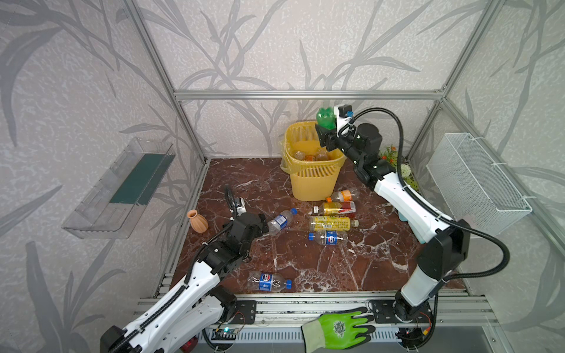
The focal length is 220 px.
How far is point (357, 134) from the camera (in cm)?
56.9
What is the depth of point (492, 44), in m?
0.75
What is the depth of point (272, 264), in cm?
85.8
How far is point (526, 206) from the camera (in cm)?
60.8
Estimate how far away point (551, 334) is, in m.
0.58
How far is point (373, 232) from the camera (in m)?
0.95
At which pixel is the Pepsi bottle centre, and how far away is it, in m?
(326, 238), 0.867 m
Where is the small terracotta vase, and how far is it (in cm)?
(199, 223), 88.7 cm
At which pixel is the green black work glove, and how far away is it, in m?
(345, 330), 0.704 m
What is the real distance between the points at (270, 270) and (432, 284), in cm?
54.8
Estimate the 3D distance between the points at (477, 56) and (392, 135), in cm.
44.9
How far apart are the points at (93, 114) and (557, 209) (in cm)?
128.0
